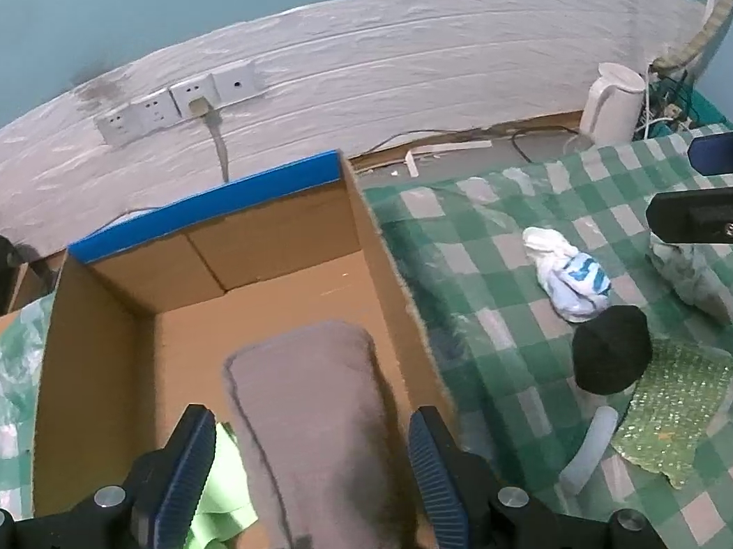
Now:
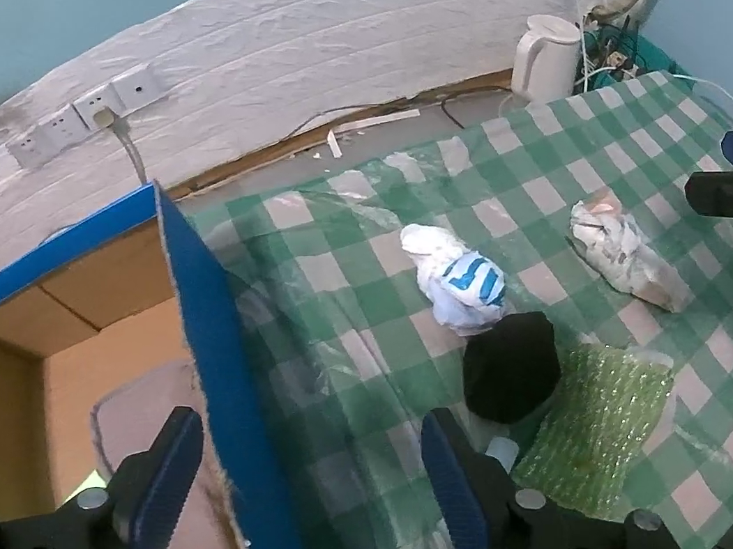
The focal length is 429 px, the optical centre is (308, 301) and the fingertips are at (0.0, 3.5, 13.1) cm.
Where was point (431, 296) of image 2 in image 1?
[549, 287]
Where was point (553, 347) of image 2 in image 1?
[647, 334]
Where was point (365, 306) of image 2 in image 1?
[492, 290]
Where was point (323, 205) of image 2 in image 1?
[453, 203]
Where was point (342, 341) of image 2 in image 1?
[477, 316]
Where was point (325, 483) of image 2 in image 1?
[467, 435]
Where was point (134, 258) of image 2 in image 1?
[286, 223]
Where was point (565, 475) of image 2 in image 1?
[652, 443]
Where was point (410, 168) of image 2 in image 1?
[524, 182]
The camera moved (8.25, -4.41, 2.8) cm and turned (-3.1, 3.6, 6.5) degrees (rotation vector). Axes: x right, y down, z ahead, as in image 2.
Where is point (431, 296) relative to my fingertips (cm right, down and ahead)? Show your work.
Match in image 1: (549, 287)
Lens distortion: too large to triangulate
Depth ≈ 26.8 cm
Right of the camera ≈ 7.9 cm
Down from the camera ≈ -0.4 cm
Offset = (right, down, depth) − fingertips = (7.9, -0.4, 26.8) − (0.0, 3.5, 13.1) = (7.9, -3.9, 13.7) cm
Would closing now pinch that exact spot? no
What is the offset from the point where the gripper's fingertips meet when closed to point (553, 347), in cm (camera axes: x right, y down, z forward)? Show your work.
Match in image 1: (647, 334)
Lens distortion: too large to triangulate
Depth ≈ 22.1 cm
Right of the camera ≈ 14.3 cm
Down from the camera ≈ 2.7 cm
Offset = (right, down, depth) − fingertips = (14.3, 2.7, 22.1) − (0.0, 3.5, 13.1) = (14.3, -0.8, 9.0) cm
Would closing now pinch that exact spot? no
